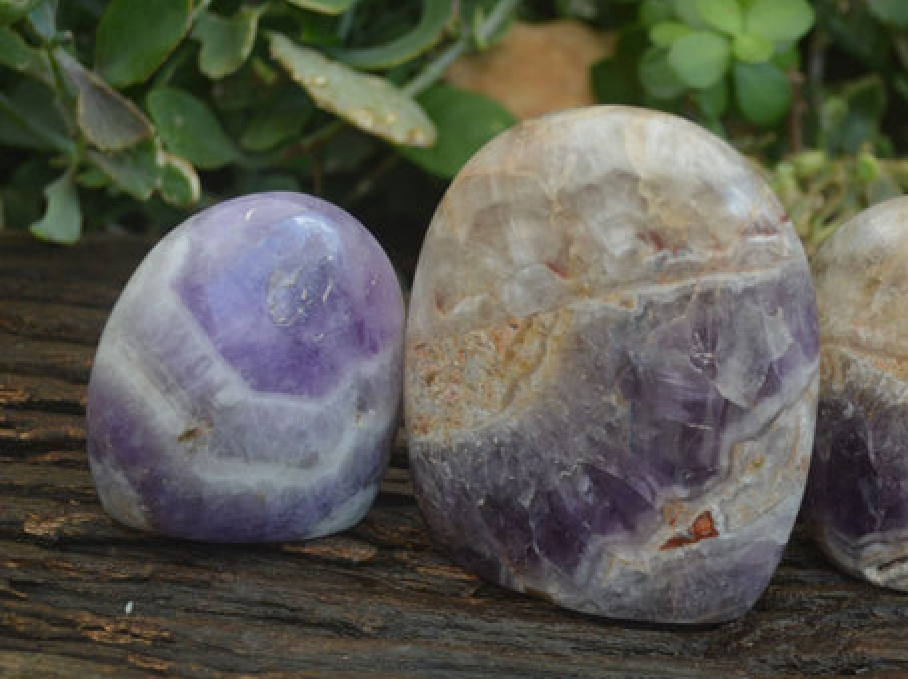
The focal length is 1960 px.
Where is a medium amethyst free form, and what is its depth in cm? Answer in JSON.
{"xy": [614, 369], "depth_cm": 38.0}
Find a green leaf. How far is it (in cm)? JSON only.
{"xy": [355, 95], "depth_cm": 48.6}
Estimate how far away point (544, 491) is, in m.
0.386
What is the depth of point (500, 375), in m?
0.386
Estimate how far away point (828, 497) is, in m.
0.408
